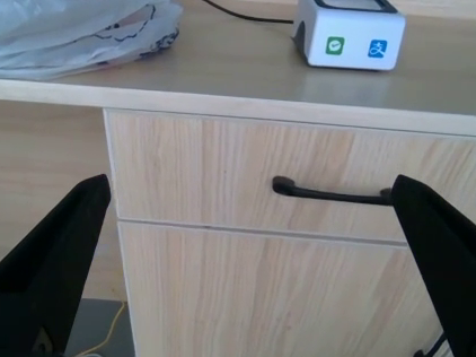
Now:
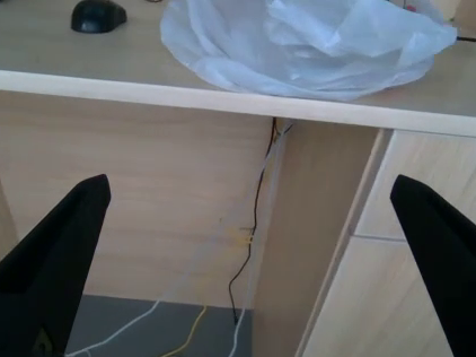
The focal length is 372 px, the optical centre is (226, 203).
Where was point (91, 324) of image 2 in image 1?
hidden
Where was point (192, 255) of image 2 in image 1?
[108, 252]
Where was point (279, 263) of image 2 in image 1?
hidden
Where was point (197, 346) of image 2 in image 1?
[116, 342]
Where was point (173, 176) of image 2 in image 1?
[71, 172]
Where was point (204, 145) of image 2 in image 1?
[94, 140]
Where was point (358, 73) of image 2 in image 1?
[22, 51]
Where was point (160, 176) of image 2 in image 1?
[60, 172]
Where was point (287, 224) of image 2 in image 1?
hidden
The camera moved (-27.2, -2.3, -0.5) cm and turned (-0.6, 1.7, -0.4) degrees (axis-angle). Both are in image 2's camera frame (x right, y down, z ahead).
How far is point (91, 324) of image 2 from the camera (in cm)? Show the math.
Same point in image 1: hidden, so can't triangulate
Depth by eye ≈ 111.5 cm
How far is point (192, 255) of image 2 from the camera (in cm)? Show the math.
Same point in image 1: (108, 252)
Lens distortion: small
Without the rotation = (108, 252) rotated by (0.6, -1.7, 0.4) degrees = (96, 248)
Disparity in x = 96 − 192 = -96 px
Pixels from centre = 96 − 226 = -130 px
Depth = (focal length × move right − pixels from centre × move ahead) ÷ disparity = (372 × (-27.2) − (-130) × (-0.5)) ÷ (-96) = (-10118.4 − 65) ÷ (-96) = -10183.4 ÷ (-96) = 106.1 cm
